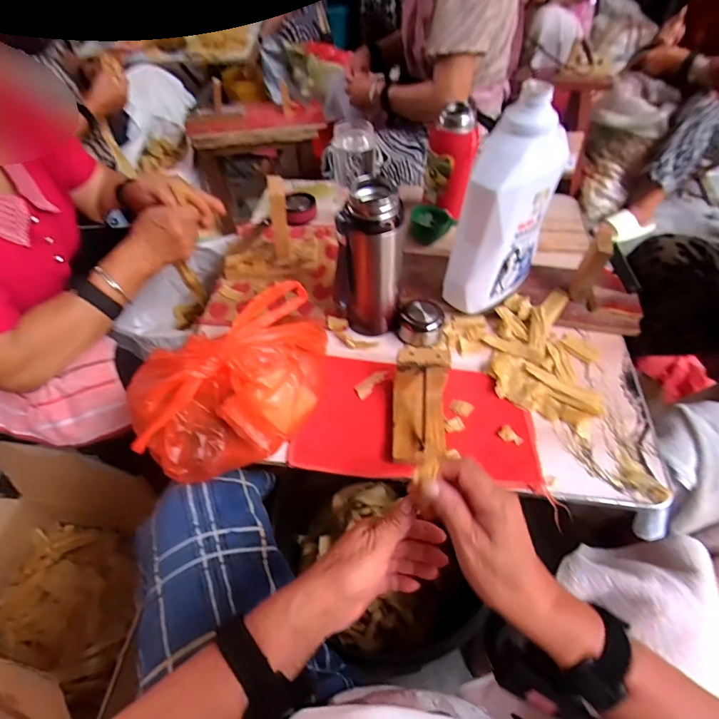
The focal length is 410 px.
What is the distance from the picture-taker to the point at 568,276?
1.962 ft

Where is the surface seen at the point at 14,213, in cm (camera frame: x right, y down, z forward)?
(-47.9, -20.3, 57.4)

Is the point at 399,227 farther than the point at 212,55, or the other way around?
the point at 212,55

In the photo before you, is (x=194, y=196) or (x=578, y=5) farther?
(x=578, y=5)

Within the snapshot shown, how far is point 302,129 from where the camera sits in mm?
1040

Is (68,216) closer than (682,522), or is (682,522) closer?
(682,522)

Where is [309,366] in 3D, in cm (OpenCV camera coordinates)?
(-6.2, 0.9, 51.8)

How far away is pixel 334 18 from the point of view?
2137 millimetres

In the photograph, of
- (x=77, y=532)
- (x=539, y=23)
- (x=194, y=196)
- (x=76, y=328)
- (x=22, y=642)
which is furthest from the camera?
(x=539, y=23)

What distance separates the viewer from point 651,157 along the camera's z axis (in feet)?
3.909

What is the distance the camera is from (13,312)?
53.0 cm

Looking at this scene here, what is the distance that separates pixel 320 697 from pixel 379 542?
0.200 meters

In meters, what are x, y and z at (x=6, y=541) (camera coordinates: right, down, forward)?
(-0.613, 0.316, 0.716)

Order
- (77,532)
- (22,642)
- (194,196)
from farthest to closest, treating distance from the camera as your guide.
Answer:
(77,532) → (22,642) → (194,196)

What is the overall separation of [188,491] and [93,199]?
0.586m

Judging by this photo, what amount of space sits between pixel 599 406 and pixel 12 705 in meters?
0.819

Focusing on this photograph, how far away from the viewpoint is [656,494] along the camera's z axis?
446 mm

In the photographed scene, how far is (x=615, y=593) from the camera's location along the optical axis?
0.430m

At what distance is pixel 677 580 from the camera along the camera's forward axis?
42.9 cm

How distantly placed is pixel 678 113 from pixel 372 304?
1.127 meters

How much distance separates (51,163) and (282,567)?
2.344ft

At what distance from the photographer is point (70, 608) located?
0.711 metres

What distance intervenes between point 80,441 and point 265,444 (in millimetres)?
310
